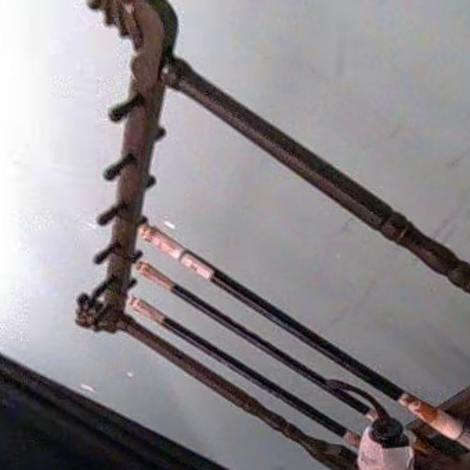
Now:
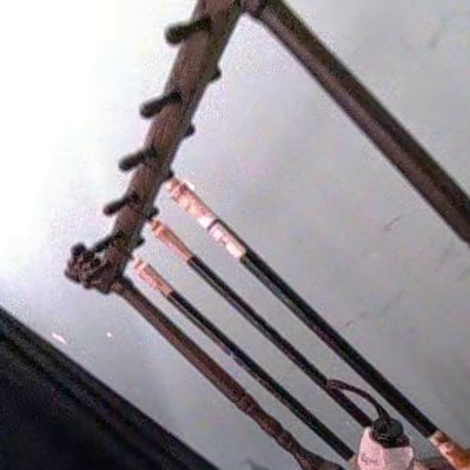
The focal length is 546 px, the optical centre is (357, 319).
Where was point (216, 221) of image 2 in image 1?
[185, 252]
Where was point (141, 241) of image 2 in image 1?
[133, 281]
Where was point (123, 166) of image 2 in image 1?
[101, 222]
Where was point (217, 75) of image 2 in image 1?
[162, 134]
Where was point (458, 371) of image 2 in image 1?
[436, 344]
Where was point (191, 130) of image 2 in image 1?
[152, 181]
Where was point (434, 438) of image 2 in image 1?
[402, 400]
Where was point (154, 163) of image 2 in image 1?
[126, 214]
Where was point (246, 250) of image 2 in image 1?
[214, 271]
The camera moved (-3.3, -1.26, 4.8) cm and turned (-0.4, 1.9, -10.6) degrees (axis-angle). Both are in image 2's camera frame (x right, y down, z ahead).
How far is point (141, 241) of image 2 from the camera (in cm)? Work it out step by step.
Match in image 1: (133, 281)
Lens distortion: small
Corrected for the turn = (133, 281) rotated by (0.4, -1.9, 10.6) degrees = (123, 234)
Disparity in x = 123 - 141 = -18 px
Pixels from centre = 123 - 357 = -234 px
Depth = (focal length * move right - pixels from centre * move ahead) / disparity = (546 * (-3.3) - (-234) * 4.8) / (-18) = (-1801.8 - (-1123.2)) / (-18) = -678.6 / (-18) = 37.7 cm
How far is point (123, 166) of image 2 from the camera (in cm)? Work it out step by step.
Match in image 1: (101, 222)
Lens distortion: small
Corrected for the turn = (101, 222) rotated by (0.4, -1.9, 10.6) degrees = (101, 169)
Disparity in x = 101 - 123 = -22 px
Pixels from centre = 101 - 357 = -256 px
Depth = (focal length * move right - pixels from centre * move ahead) / disparity = (546 * (-3.3) - (-256) * 4.8) / (-22) = (-1801.8 - (-1228.8)) / (-22) = -573 / (-22) = 26.0 cm
